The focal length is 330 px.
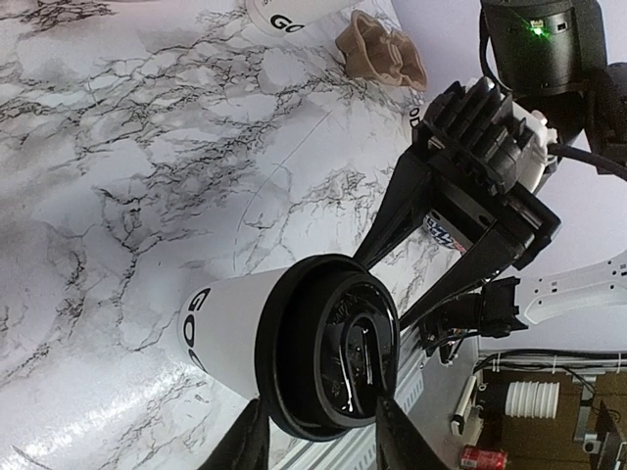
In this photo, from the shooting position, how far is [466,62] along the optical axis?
22.31 inches

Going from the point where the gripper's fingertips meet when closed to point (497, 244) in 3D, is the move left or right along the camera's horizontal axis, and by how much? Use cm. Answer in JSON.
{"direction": "right", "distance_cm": 8.7}

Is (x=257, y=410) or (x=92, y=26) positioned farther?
(x=92, y=26)

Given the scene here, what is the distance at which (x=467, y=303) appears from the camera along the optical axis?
0.49m

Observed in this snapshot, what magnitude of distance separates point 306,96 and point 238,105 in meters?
0.09

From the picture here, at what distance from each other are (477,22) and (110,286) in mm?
743

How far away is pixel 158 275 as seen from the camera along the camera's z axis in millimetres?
191

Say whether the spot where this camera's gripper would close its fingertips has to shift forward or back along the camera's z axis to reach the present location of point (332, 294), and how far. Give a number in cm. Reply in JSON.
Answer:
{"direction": "forward", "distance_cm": 3.3}

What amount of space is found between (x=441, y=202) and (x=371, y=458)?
13.17 inches

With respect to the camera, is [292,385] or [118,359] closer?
[292,385]

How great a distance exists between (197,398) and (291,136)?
233mm

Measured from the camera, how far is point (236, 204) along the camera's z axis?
0.798 ft

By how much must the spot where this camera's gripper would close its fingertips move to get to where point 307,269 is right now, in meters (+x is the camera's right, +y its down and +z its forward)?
(-0.006, -0.042, 0.040)

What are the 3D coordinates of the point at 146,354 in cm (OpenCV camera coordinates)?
(-10.8, 7.1, 17.9)

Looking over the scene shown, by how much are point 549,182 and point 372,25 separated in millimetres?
455

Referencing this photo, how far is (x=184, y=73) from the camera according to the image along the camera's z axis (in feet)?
0.70

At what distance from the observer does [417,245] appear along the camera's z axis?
475 mm

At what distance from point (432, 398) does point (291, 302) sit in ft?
1.60

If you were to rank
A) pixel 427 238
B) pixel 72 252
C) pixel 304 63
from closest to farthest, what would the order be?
pixel 72 252
pixel 304 63
pixel 427 238

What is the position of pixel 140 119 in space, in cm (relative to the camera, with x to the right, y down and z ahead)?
(-11.8, -8.0, 18.7)

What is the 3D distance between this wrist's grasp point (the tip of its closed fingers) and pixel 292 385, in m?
0.03

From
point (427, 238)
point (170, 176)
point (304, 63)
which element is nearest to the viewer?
point (170, 176)

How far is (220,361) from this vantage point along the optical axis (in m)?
0.15

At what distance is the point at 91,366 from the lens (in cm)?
15.1

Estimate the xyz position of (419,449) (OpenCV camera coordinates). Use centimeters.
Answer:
(2.3, 4.7, 6.2)

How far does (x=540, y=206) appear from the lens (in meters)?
0.15

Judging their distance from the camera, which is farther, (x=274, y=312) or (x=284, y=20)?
(x=284, y=20)
